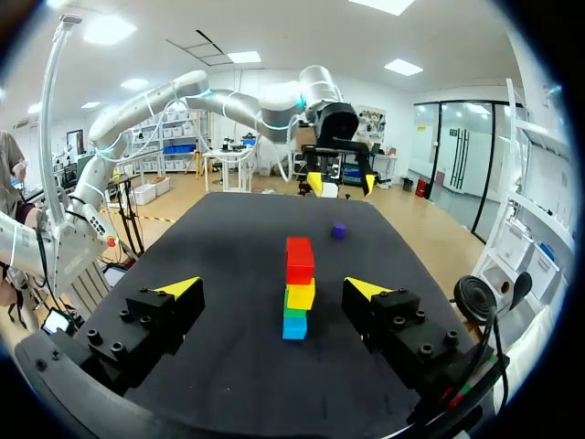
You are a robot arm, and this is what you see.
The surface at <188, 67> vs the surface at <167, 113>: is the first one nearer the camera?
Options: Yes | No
Yes
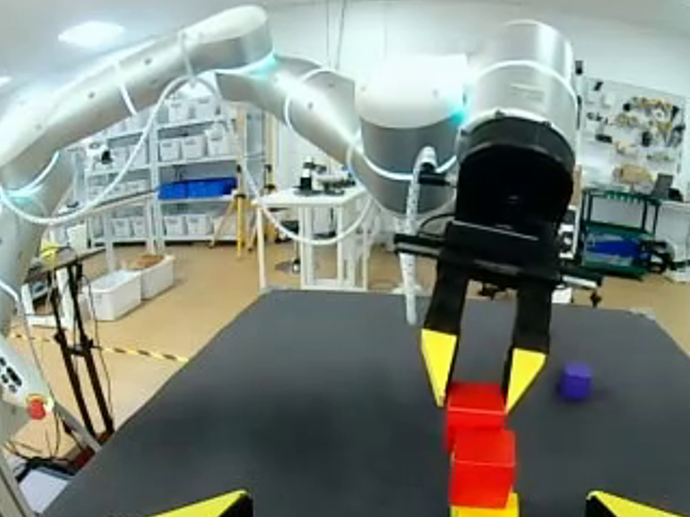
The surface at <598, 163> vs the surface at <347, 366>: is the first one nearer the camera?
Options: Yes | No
No
